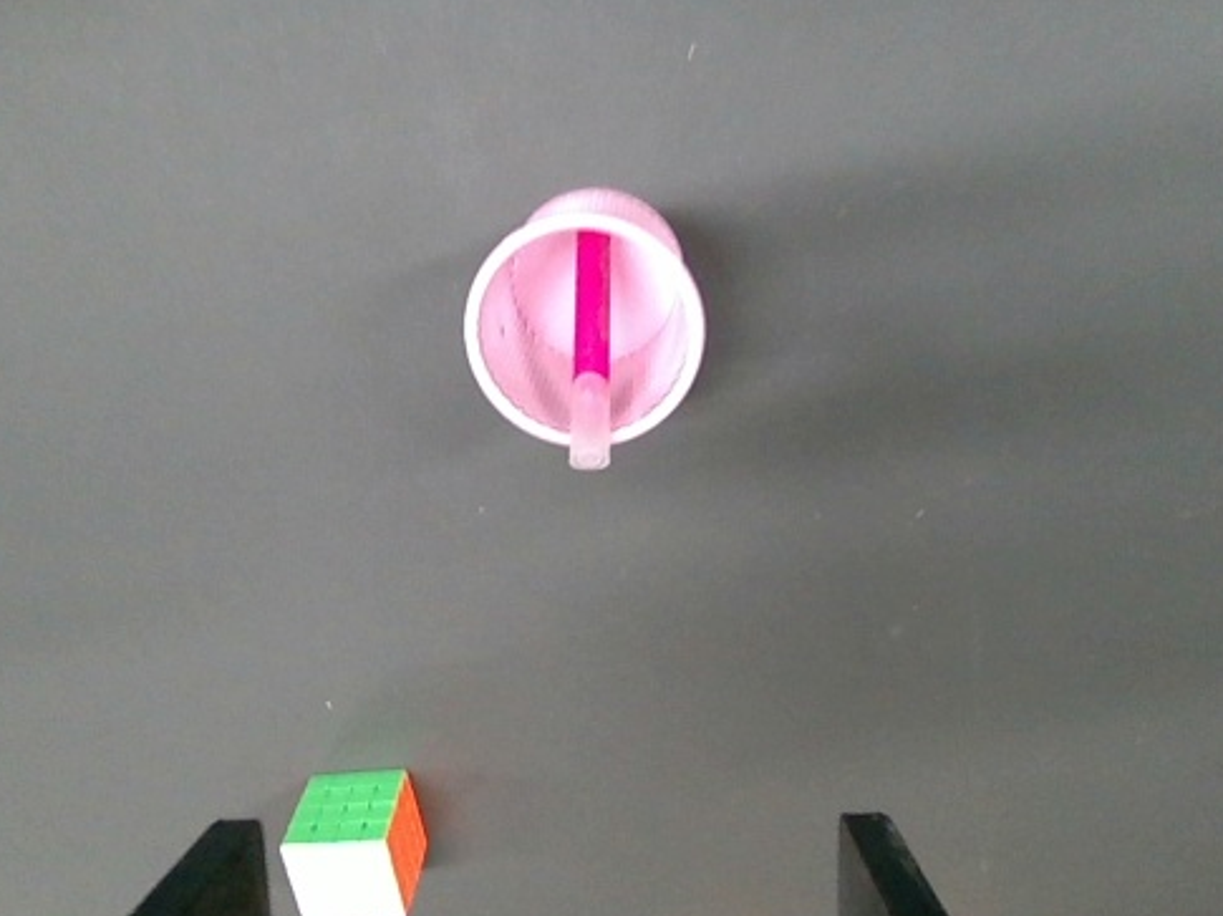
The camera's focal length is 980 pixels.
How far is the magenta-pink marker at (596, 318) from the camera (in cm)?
38.1
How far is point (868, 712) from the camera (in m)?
0.554
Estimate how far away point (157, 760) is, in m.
0.583
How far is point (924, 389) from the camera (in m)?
0.472
